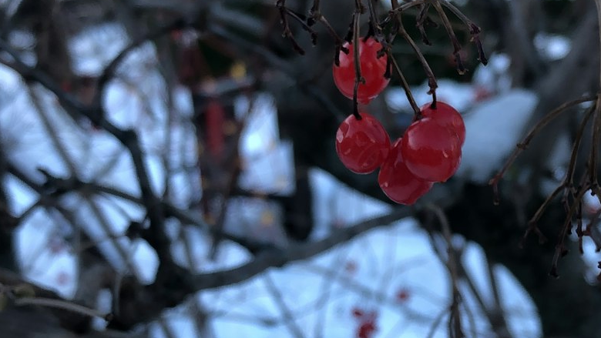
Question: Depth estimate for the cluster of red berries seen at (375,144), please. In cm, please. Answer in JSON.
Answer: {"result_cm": 23.1}

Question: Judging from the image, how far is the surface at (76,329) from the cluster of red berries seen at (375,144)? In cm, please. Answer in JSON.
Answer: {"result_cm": 9.3}

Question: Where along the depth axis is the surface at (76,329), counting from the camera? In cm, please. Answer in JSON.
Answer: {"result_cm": 28.8}

